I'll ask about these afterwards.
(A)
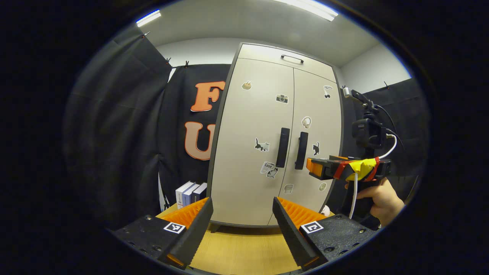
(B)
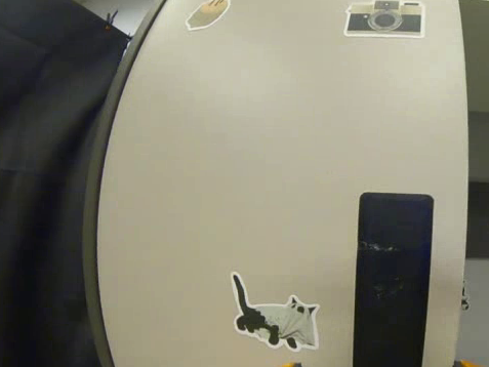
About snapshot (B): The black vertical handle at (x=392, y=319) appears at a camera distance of 0.13 m.
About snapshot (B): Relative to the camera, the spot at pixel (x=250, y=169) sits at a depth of 0.18 m.
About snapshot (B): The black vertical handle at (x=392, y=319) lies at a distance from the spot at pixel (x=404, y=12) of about 0.19 m.
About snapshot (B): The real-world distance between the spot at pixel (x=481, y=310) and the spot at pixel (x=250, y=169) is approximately 0.42 m.
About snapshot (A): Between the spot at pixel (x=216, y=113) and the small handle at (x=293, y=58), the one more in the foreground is the small handle at (x=293, y=58).
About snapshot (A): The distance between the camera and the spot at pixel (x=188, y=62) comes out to 0.93 m.
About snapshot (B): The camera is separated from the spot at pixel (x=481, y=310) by 0.34 m.
